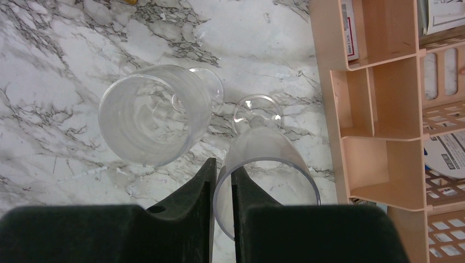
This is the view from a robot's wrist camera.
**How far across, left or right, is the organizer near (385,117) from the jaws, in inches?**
Right 7.4 in

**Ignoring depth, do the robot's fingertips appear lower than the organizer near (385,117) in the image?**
Yes

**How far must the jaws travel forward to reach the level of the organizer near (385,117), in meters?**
Around 0.115 m

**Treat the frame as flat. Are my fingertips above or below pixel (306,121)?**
Below

